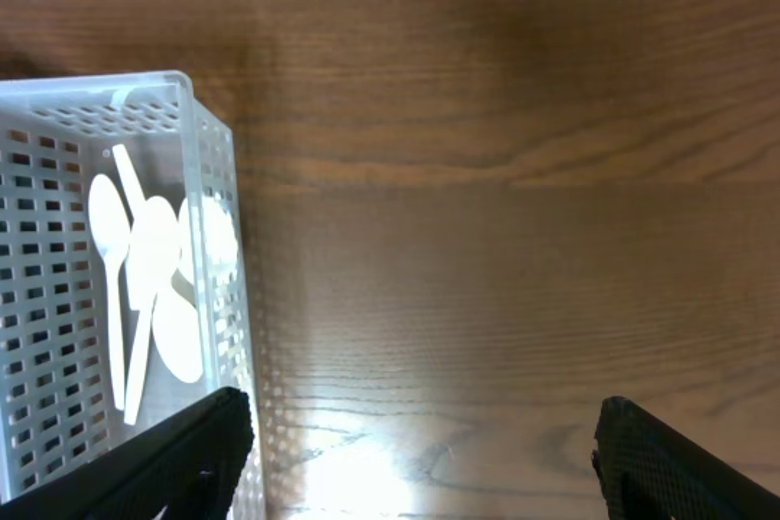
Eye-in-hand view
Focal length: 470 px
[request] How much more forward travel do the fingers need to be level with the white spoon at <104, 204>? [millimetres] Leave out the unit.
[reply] 233
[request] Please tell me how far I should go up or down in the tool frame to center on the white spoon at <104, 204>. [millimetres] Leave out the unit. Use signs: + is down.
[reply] 28
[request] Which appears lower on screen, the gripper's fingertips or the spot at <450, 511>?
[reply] The spot at <450, 511>.
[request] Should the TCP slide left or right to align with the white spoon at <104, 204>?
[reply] left
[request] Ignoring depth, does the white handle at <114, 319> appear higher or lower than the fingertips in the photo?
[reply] Higher.
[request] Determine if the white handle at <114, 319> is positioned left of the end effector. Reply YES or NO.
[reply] YES.
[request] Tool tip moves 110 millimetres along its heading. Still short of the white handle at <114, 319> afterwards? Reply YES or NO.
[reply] YES.
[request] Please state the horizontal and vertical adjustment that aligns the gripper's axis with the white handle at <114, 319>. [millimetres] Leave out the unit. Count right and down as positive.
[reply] -219, 107
